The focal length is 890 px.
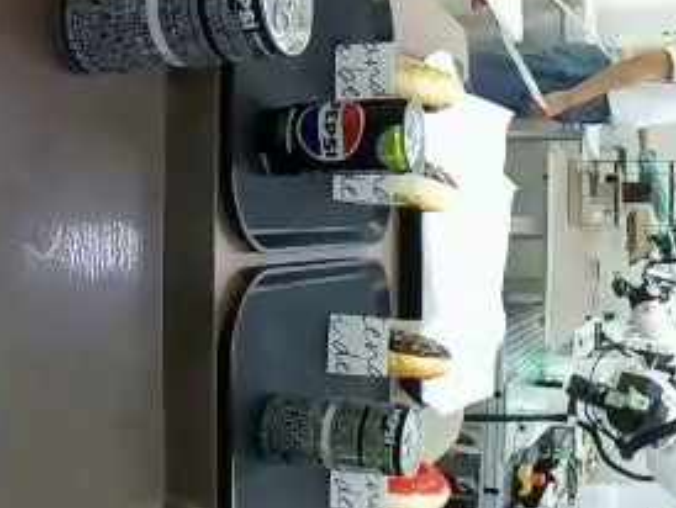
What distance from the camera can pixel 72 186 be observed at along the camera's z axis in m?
0.44

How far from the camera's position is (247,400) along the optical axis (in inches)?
24.65

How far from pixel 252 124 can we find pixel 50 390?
0.27 metres

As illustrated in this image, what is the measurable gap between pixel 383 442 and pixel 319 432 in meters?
0.05

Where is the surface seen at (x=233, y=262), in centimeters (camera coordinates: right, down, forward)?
(-7.1, 0.6, 60.4)

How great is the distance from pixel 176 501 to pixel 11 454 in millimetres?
150

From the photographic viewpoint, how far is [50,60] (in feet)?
1.36

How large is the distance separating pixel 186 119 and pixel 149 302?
10.9 cm

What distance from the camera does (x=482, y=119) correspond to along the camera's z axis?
1.18m

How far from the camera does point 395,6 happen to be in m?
0.92

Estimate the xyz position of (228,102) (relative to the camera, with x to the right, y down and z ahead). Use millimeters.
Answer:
(-73, -100, 584)

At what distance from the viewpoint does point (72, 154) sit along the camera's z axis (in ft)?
1.42

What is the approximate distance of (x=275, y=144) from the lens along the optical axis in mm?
644

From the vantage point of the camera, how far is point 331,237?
2.520ft

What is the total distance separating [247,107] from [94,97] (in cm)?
17.9

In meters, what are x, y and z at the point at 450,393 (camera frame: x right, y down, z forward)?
(0.129, 0.160, 1.016)

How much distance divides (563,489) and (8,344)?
129.18 inches

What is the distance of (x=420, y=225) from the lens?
3.122 feet
